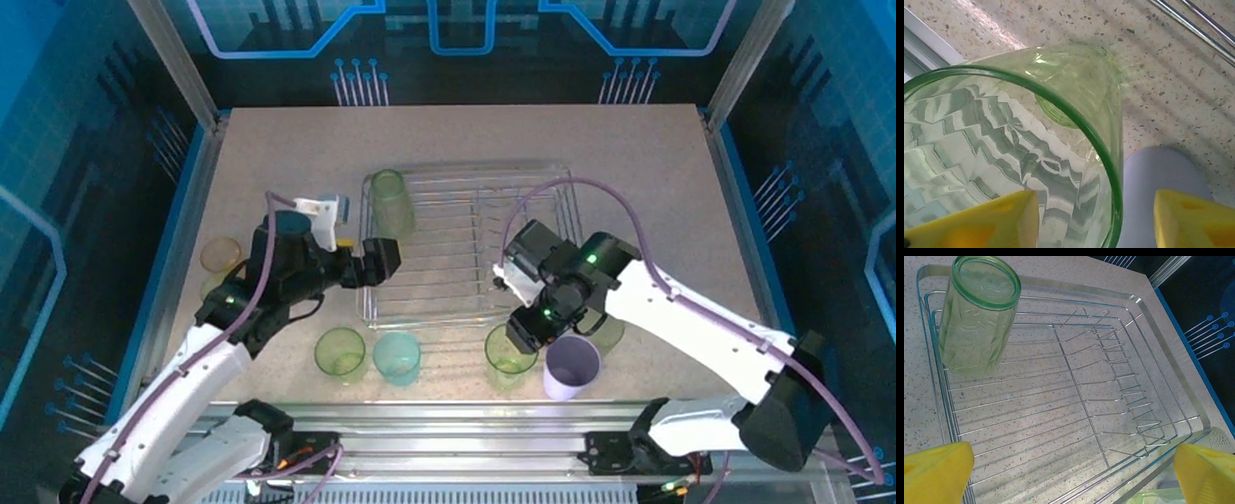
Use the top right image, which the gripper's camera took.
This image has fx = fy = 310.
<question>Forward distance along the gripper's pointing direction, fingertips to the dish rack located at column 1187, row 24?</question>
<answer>approx. 13.3 cm</answer>
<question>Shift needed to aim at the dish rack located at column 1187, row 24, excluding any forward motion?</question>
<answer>right: 6.1 cm / up: 2.0 cm</answer>
